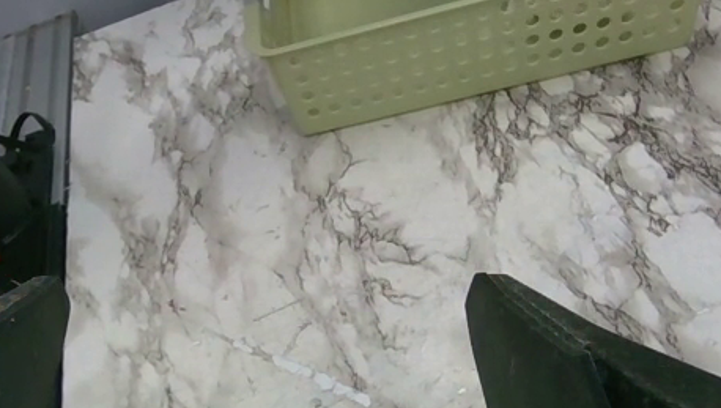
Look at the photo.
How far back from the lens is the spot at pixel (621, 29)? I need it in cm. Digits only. 43.7
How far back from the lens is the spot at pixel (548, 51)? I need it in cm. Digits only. 44.6
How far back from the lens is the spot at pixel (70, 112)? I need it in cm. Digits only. 57.4
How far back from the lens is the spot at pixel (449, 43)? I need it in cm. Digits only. 43.3
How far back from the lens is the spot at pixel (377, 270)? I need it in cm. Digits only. 40.3
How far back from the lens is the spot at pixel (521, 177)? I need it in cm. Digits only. 42.5
